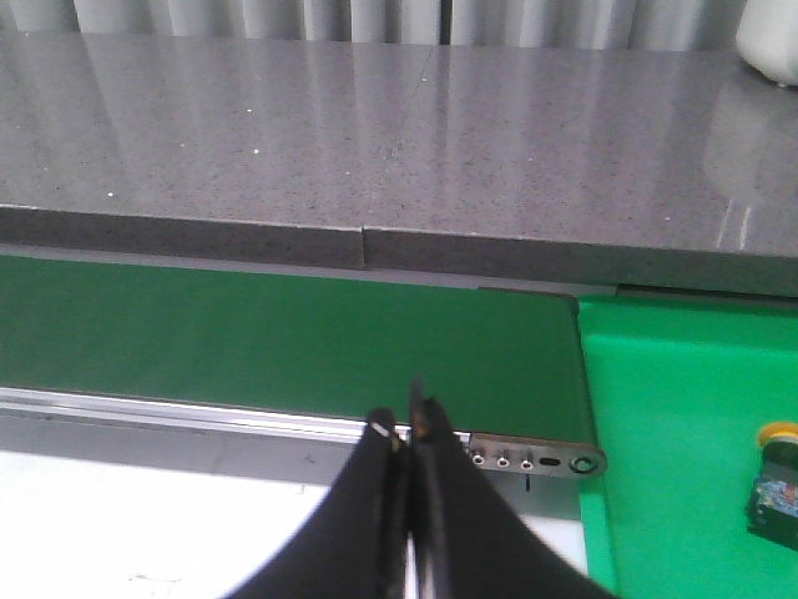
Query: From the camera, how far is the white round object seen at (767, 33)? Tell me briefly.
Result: About 802 mm.
